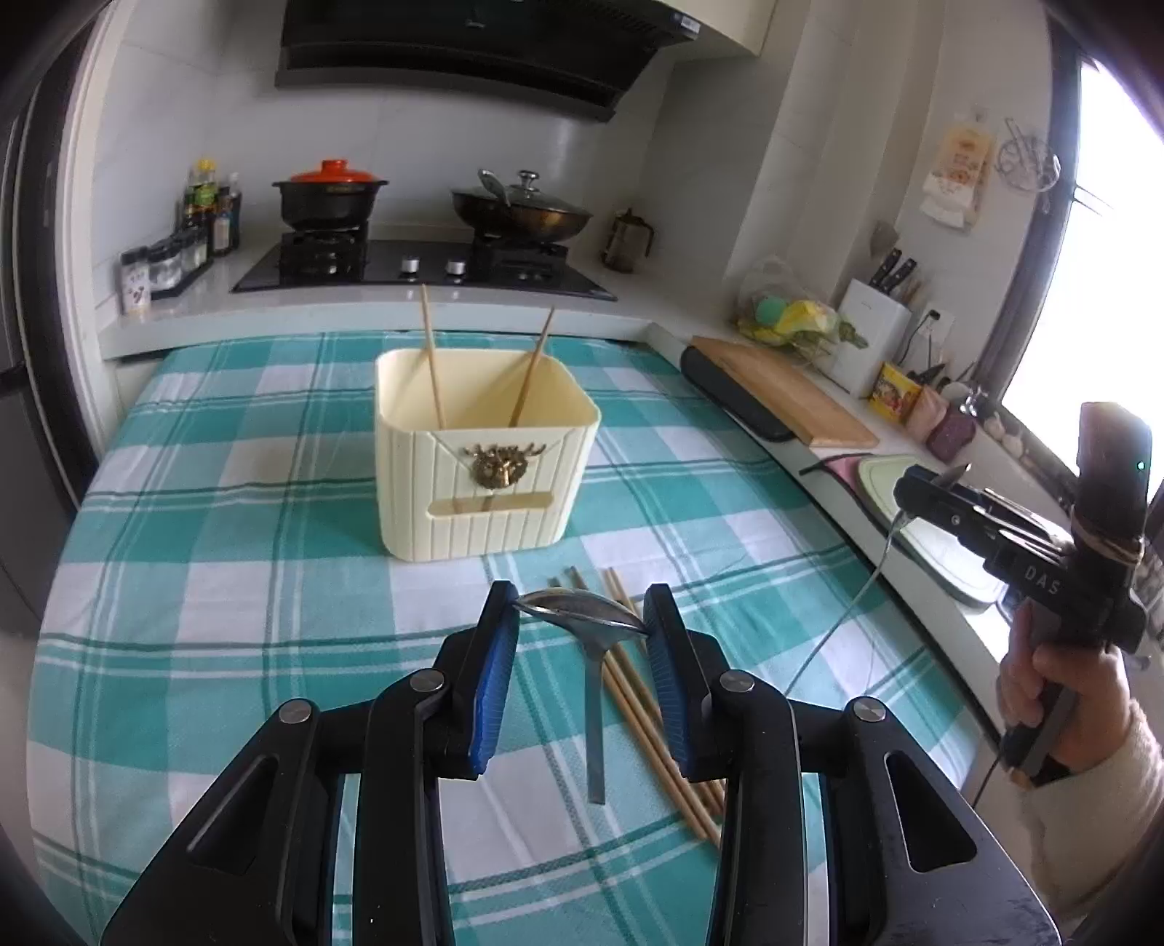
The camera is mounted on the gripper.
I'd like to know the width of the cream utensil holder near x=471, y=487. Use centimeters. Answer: around 15.2 centimeters
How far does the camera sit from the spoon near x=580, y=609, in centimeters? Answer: around 12.3 centimeters
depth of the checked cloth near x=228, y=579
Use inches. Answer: around 10.4 inches
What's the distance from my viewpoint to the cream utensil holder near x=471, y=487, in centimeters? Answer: around 30.9 centimeters
